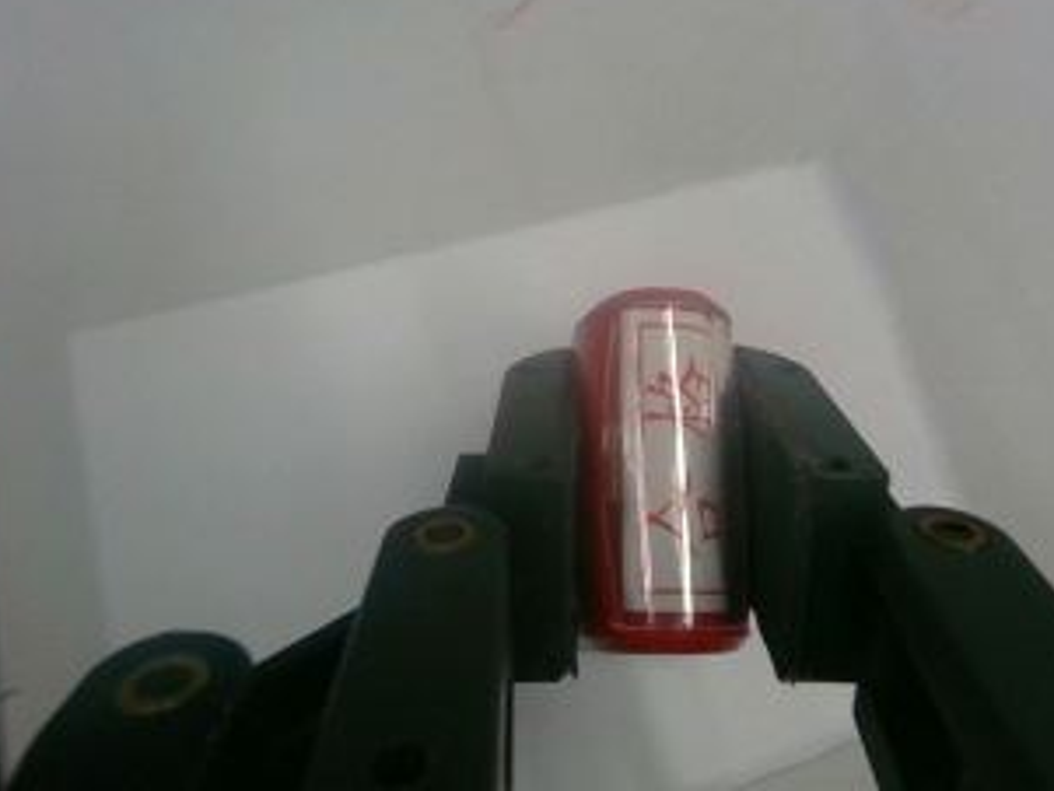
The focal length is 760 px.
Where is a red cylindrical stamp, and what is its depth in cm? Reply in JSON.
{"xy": [653, 348], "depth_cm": 9.2}
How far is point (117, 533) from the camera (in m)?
0.13
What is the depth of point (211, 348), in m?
0.14
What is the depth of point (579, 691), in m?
0.13
